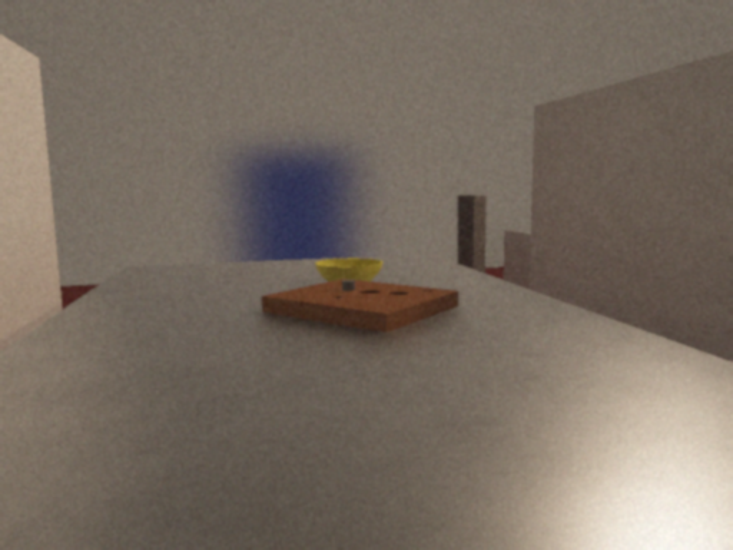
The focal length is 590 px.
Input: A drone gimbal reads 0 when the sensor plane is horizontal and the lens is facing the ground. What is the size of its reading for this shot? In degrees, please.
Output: 81 degrees
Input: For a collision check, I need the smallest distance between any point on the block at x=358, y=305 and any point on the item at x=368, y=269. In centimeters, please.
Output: 1.4 cm
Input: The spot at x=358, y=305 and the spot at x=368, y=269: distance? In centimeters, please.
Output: 22.1 cm
